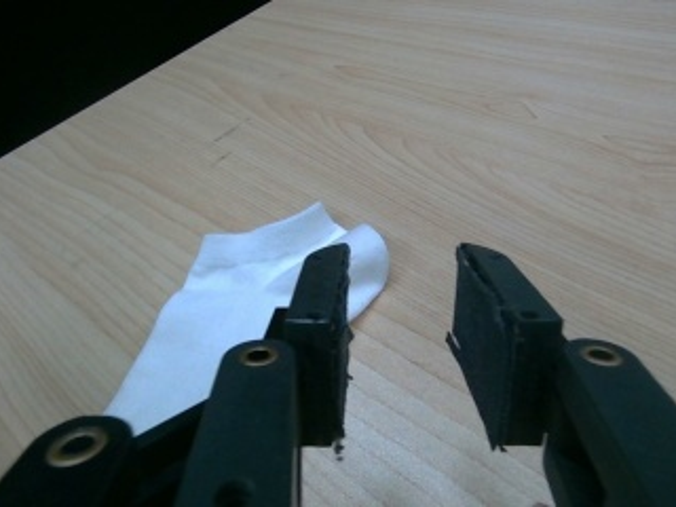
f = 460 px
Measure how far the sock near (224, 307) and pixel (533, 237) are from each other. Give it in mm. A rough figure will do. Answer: 138 millimetres
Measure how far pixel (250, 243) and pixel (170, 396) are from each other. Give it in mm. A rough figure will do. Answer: 73 millimetres
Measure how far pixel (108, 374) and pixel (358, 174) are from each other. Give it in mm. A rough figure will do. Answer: 151 millimetres
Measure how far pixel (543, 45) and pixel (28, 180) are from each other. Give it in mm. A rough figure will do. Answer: 356 millimetres
